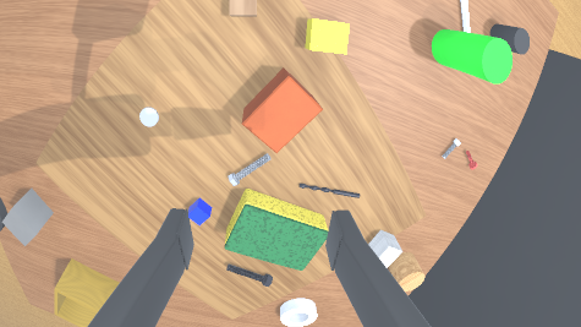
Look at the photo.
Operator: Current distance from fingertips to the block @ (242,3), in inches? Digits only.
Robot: 7.0
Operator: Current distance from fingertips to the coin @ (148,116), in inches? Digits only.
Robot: 7.5
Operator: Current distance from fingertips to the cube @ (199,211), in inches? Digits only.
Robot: 7.0
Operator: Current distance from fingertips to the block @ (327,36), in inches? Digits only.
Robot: 6.7
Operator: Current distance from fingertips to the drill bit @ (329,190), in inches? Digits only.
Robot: 7.5
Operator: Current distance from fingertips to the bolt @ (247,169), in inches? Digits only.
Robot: 6.2
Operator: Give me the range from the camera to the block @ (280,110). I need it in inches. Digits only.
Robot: 8.7
